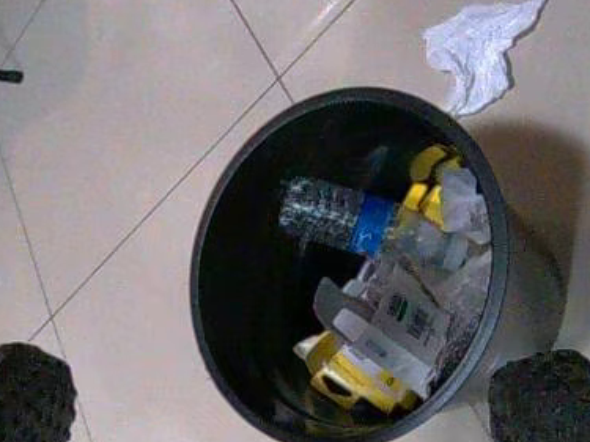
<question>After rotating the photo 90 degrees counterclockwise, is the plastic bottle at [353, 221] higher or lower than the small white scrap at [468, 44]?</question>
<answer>lower</answer>
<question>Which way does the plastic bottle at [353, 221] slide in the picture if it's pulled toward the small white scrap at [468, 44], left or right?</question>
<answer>right</answer>
